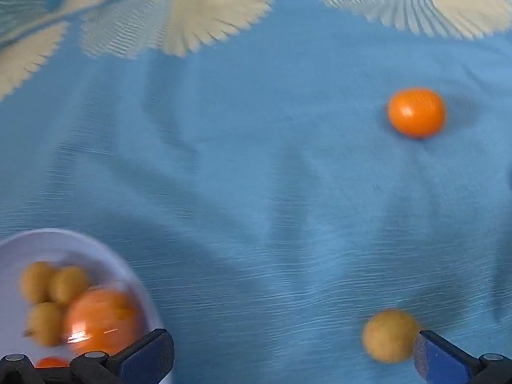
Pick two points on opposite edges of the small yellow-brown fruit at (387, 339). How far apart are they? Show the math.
Real size ≈ 2.7 cm
Opposite edges: (381, 362), (397, 309)
Size in pixels = √((397 - 381)² + (362 - 309)²) = 55 px
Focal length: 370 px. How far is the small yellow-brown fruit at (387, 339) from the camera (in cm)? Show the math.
Depth = focal length · real size / size in pixels = 370 · 2.7 / 55 = 18.2 cm
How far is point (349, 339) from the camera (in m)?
0.18
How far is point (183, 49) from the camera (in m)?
0.29
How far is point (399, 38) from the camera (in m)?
0.29
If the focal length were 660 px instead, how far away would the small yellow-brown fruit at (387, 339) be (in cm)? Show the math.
Depth = focal length · real size / size in pixels = 660 · 2.7 / 55 = 32.4 cm
